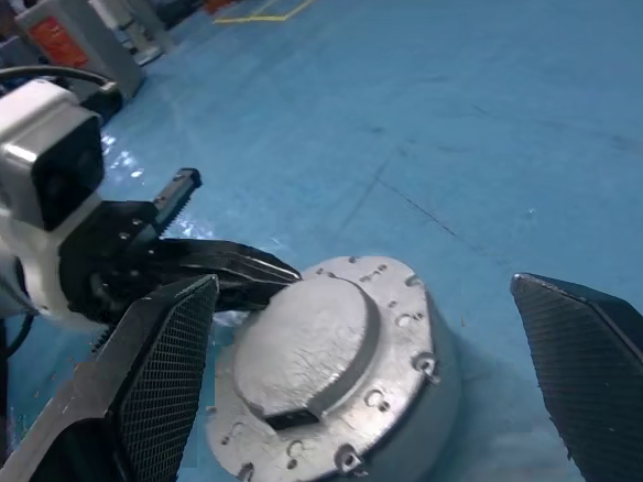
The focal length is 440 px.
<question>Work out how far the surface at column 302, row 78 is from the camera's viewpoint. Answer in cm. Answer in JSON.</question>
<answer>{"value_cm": 45.4}</answer>
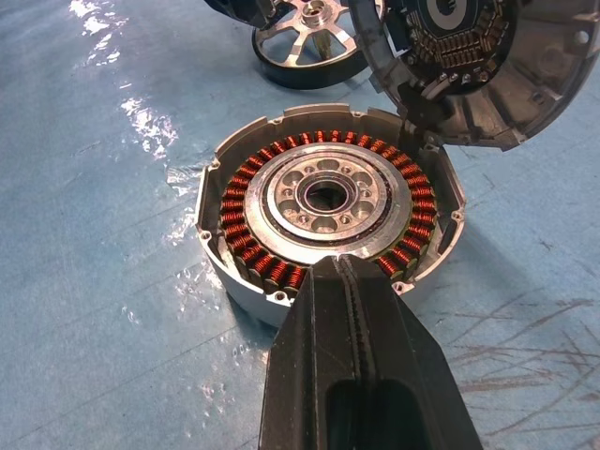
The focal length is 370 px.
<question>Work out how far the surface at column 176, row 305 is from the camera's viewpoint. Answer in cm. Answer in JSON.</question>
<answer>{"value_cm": 14.4}</answer>
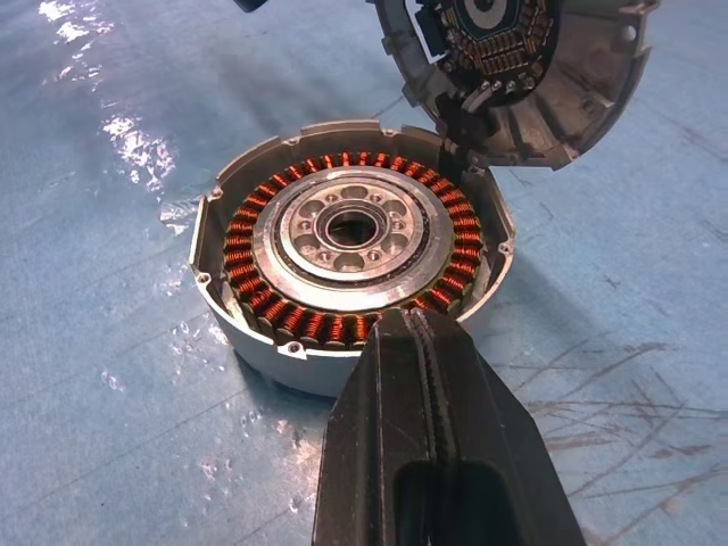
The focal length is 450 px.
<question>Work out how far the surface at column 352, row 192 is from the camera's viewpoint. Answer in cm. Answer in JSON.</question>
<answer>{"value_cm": 15.0}</answer>
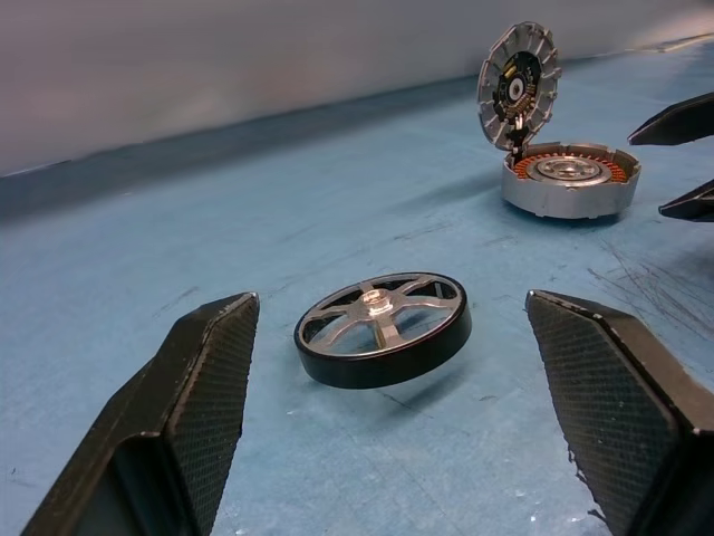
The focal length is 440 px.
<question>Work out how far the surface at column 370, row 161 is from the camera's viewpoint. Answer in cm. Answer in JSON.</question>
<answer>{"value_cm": 45.6}</answer>
